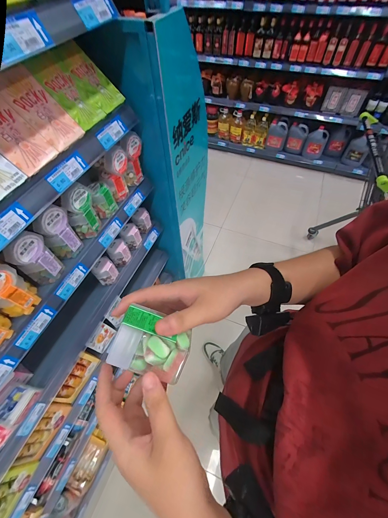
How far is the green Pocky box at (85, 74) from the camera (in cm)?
53.7
